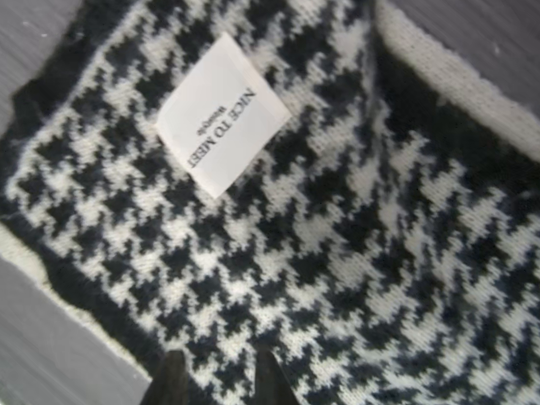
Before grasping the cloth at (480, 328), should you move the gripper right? Yep
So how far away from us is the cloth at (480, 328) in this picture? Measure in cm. 14.0 cm
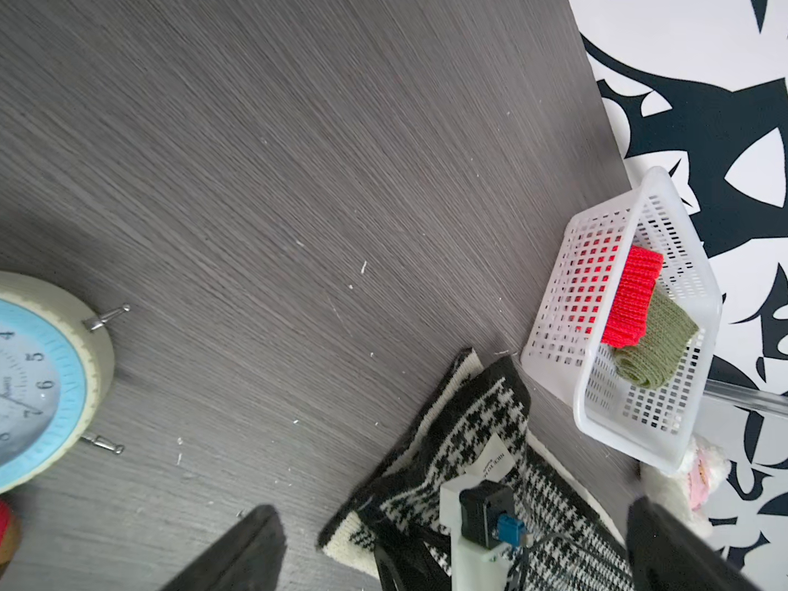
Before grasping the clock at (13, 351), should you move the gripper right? Nope
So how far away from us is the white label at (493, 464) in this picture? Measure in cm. 38.1 cm
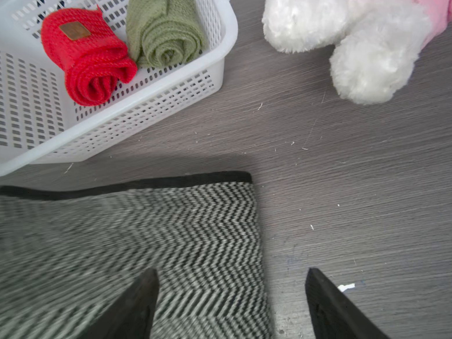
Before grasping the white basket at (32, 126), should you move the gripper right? Nope
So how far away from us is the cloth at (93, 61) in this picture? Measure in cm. 27.4 cm
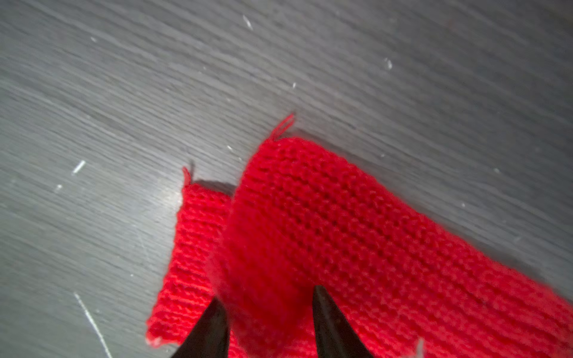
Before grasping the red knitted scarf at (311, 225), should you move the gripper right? Yep
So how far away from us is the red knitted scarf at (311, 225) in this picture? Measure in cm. 8.7 cm
